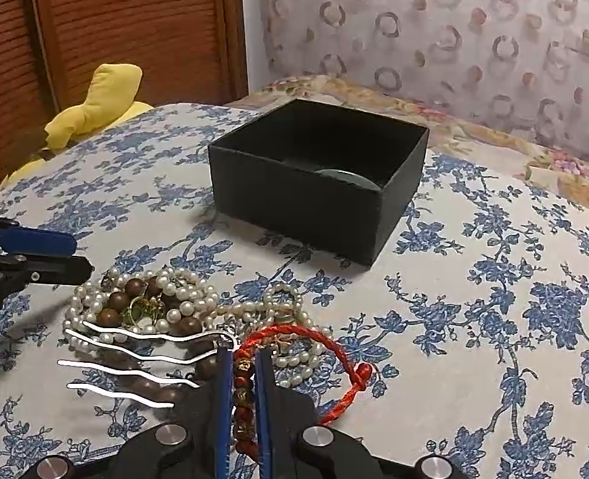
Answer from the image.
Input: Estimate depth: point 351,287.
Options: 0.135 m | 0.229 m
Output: 0.229 m
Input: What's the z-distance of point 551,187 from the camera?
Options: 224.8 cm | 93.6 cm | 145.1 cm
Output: 93.6 cm
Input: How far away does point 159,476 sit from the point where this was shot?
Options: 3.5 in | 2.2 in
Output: 2.2 in
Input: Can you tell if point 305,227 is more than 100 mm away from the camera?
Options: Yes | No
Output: Yes
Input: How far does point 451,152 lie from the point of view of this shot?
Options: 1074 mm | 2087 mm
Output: 1074 mm
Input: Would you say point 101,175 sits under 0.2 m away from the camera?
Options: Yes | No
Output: No
